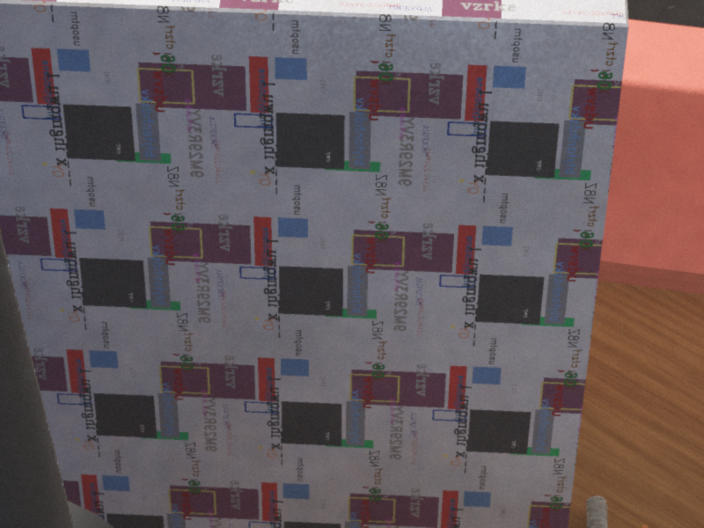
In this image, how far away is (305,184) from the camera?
67.7cm

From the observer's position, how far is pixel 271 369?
0.74 m

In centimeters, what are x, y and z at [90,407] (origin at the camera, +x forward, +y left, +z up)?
(75.4, 8.9, -4.9)

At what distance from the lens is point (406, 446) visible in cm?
76.0

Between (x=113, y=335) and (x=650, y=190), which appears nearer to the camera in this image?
(x=113, y=335)

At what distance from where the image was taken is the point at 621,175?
0.97 metres

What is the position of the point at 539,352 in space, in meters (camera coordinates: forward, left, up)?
(0.724, -0.061, -0.029)

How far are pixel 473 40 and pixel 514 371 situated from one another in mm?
139

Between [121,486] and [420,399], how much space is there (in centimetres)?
11.6

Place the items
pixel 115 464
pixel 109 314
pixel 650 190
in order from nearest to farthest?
pixel 109 314
pixel 115 464
pixel 650 190

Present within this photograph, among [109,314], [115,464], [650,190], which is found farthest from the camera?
[650,190]

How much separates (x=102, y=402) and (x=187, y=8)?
0.568ft

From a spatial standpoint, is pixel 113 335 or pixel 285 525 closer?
pixel 113 335

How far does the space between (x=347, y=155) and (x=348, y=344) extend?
83 millimetres

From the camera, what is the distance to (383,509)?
2.572ft

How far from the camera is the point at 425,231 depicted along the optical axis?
0.69 m

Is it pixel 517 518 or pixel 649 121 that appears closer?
pixel 517 518

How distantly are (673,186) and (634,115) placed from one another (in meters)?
0.05

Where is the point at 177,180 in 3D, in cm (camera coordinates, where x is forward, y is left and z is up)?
(67.9, 5.4, 2.6)

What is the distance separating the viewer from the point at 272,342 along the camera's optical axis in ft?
2.39

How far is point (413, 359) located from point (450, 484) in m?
0.06

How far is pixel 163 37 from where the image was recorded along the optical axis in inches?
25.21

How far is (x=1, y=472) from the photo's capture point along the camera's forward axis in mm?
590
